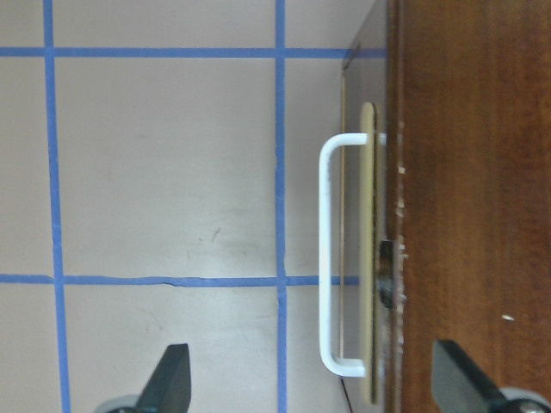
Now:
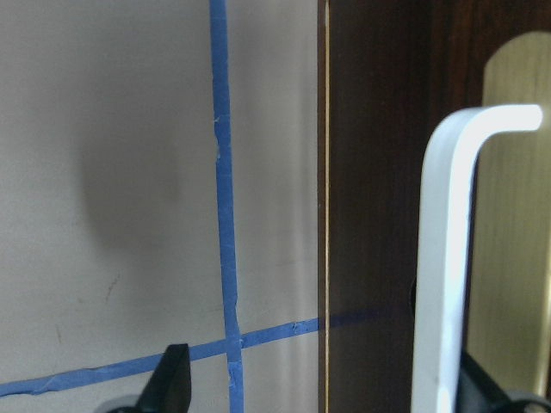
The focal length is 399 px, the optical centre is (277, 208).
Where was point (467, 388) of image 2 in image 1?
on the gripper
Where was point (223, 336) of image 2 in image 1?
[275, 275]
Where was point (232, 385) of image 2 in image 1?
[279, 308]
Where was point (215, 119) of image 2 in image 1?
[276, 145]
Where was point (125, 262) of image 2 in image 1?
[223, 222]
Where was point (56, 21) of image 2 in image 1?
[200, 98]
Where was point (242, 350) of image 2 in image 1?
[286, 287]
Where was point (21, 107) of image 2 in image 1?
[182, 139]
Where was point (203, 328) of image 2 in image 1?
[263, 267]
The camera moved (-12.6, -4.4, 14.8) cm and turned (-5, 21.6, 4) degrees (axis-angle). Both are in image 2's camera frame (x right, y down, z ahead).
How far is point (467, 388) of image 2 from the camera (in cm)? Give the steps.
Same point in image 1: it moves with the camera, so can't triangulate
Estimated depth: about 11.9 cm
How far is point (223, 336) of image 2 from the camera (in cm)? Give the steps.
Same point in image 1: (275, 275)
Lens distortion: small
Without the rotation = (275, 275) rotated by (5, -21.6, -4) degrees = (122, 248)
Parallax in x = 122 - 223 = -101 px
Pixels from centre = 122 - 277 = -155 px
Depth = (focal length * move right - pixels from centre * move ahead) / parallax = (399 * (-12.6) - (-155) * 14.8) / (-101) = (-5027.4 - (-2294)) / (-101) = -2733.4 / (-101) = 27.1 cm
